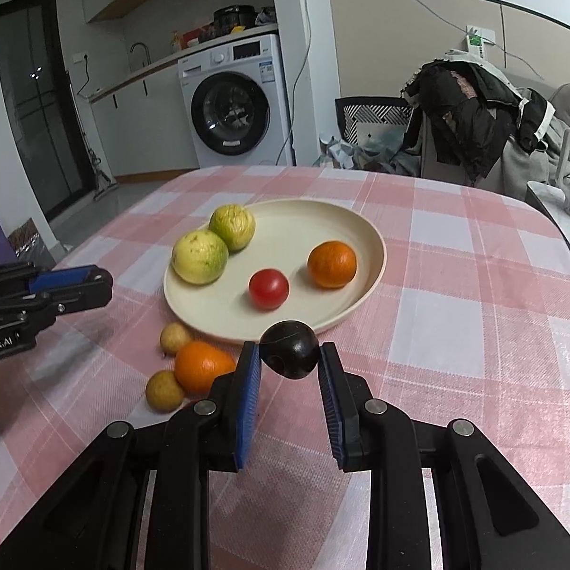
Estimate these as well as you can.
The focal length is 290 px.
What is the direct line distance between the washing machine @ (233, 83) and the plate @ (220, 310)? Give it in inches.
55.7

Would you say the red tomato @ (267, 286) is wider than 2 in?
No.

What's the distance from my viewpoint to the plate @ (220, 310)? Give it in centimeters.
24.0

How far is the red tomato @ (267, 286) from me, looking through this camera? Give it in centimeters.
22.1

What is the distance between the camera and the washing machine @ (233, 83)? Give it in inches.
47.2

